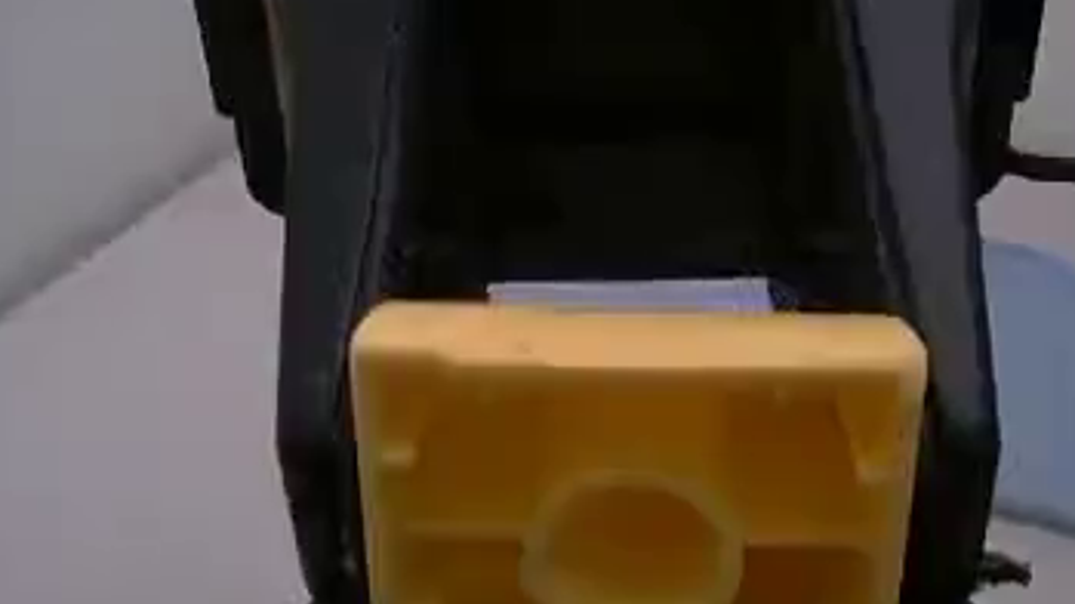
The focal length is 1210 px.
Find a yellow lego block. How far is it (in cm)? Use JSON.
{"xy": [642, 593], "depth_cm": 7.1}
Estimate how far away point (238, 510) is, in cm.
48.5
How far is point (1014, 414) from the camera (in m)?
0.618
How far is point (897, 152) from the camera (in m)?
0.084
